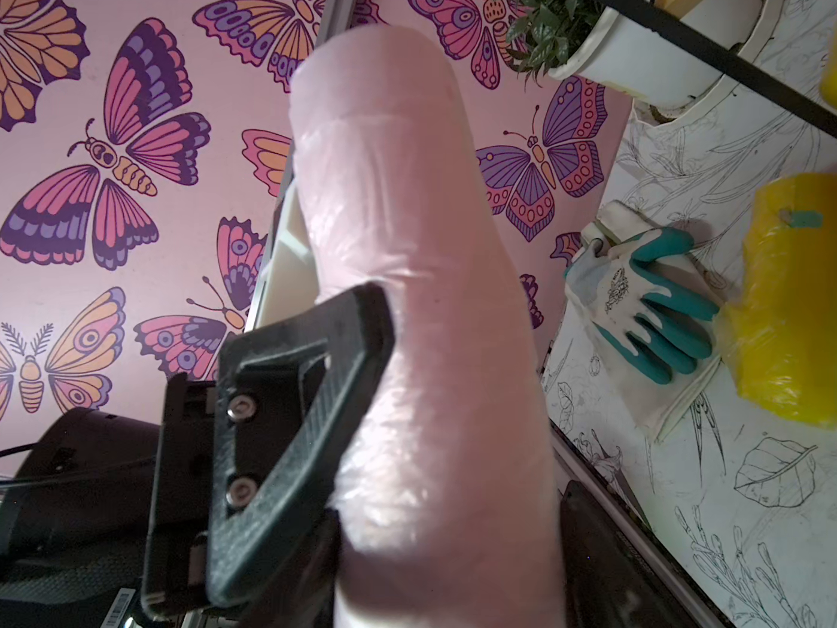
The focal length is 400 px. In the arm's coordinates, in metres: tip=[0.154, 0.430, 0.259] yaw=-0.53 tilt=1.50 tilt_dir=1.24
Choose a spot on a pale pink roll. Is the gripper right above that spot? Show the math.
Pale pink roll: pixel (444, 500)
Going straight down, the gripper lands at: (454, 525)
Error right in the image ≈ 0.026 m (measured in the arm's xy plane; from this camera angle, the point appears left of the landing spot)
Error up in the image ≈ -0.009 m (measured in the arm's xy plane; from this camera angle, the point appears above the landing spot)
Image right, in the arm's axes = (cos(yaw), sin(yaw)) = (cos(-0.53), sin(-0.53)) = (0.863, -0.506)
Image up, in the arm's axes = (-sin(yaw), cos(yaw)) = (0.506, 0.863)
Move = error right · image right + error up · image up = 0.026 · (0.863, -0.506) + (-0.009) · (0.506, 0.863) = (0.018, -0.021) m
New position = tip + move = (0.154, 0.430) + (0.018, -0.021) = (0.172, 0.409) m
Length of the move = √(0.018² + (-0.021)²) = 0.028 m
Lined up (within 0.02 m)? 0.028 ≥ 0.02, so no
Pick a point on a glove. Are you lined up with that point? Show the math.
Glove: pixel (639, 306)
Going straight down, the gripper lands at: (454, 525)
Error right in the image ≈ -0.071 m (measured in the arm's xy plane; from this camera angle, the point appears right of the landing spot)
Error up in the image ≈ 0.244 m
Image right, in the arm's axes = (cos(yaw), sin(yaw)) = (cos(-0.53), sin(-0.53)) = (0.863, -0.506)
Image up, in the arm's axes = (-sin(yaw), cos(yaw)) = (0.506, 0.863)
Move = error right · image right + error up · image up = -0.071 · (0.863, -0.506) + 0.244 · (0.506, 0.863) = (0.062, 0.246) m
New position = tip + move = (0.154, 0.430) + (0.062, 0.246) = (0.216, 0.676) m
Length of the move = √(0.062² + 0.246²) = 0.254 m
Lined up (within 0.02 m)? 0.254 ≥ 0.02, so no
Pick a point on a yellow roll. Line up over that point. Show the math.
Yellow roll: pixel (787, 336)
Going straight down, the gripper lands at: (454, 525)
Error right in the image ≈ 0.009 m
Error up in the image ≈ 0.125 m
Image right, in the arm's axes = (cos(yaw), sin(yaw)) = (cos(-0.53), sin(-0.53)) = (0.863, -0.506)
Image up, in the arm's axes = (-sin(yaw), cos(yaw)) = (0.506, 0.863)
Move = error right · image right + error up · image up = 0.009 · (0.863, -0.506) + 0.125 · (0.506, 0.863) = (0.071, 0.103) m
New position = tip + move = (0.154, 0.430) + (0.071, 0.103) = (0.225, 0.533) m
Length of the move = √(0.071² + 0.103²) = 0.125 m
Lined up to begin with (within 0.02 m)? 0.125 ≥ 0.02, so no
